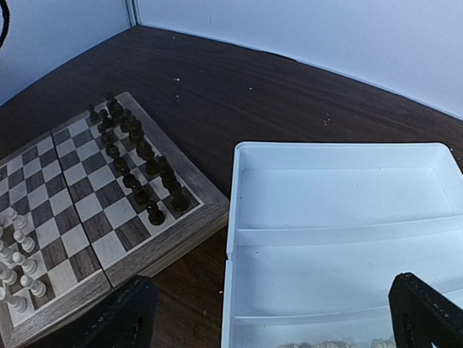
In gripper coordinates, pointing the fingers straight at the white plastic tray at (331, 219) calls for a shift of 6 centimeters to the right and 10 centimeters down.
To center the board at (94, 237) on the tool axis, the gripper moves 18 centimeters to the left and 9 centimeters down.
